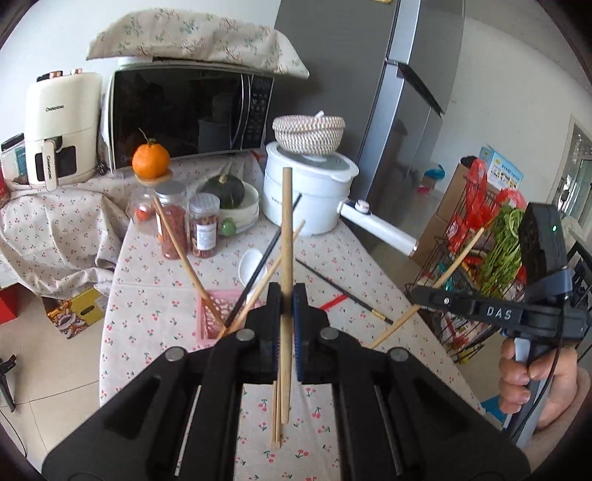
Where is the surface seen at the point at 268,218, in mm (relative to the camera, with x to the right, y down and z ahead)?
(-43, -36, 573)

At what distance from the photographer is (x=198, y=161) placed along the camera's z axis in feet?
1.981

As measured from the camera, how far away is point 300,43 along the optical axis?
2.054 feet

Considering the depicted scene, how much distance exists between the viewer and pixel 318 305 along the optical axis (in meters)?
0.407

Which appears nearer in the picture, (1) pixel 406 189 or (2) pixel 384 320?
(2) pixel 384 320

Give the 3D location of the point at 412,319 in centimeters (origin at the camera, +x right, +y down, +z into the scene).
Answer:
(26.6, 18.2, 40.0)

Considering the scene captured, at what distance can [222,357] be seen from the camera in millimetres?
65

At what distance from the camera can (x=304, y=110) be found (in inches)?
28.56

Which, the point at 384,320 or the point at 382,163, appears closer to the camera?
the point at 384,320

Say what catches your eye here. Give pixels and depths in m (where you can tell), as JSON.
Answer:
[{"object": "cherry-print table", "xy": [167, 296], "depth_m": 0.343}, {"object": "wooden chopstick", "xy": [286, 229]}, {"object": "bowl", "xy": [248, 213], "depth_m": 0.491}, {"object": "fridge", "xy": [389, 111], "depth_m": 0.524}, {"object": "microwave", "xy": [185, 111], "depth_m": 0.458}, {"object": "air fryer", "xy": [61, 125]}]

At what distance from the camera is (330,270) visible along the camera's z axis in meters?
0.490

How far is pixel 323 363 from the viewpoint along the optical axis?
69 mm

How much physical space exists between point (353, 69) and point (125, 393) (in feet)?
2.579

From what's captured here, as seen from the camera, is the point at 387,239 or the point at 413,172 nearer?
the point at 387,239

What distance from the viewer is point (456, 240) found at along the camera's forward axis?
454 mm

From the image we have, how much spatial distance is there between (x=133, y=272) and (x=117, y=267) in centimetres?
4.2

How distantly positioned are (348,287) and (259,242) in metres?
0.220

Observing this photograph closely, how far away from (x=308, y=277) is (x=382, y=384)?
401mm
